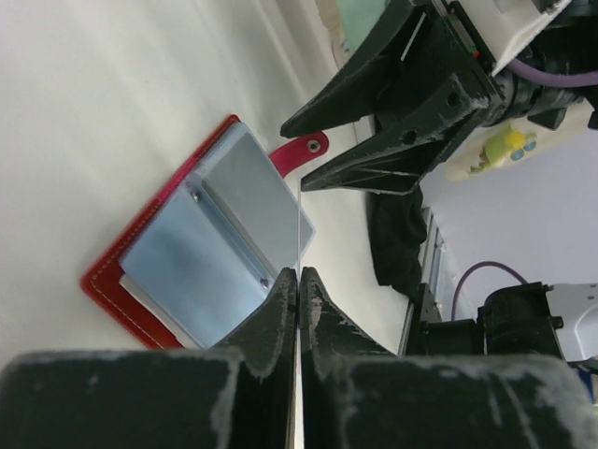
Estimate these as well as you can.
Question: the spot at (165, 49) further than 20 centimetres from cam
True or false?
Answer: True

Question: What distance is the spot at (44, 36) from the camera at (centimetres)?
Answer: Depth: 17.4 centimetres.

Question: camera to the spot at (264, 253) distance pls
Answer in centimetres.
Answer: 24.4 centimetres from the camera.

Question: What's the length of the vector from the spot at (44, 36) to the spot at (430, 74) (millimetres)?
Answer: Roughly 202 millimetres in a straight line.

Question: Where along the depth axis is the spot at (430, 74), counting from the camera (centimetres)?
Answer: That's 24.4 centimetres.

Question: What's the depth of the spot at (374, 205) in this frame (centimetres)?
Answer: 45.5 centimetres.

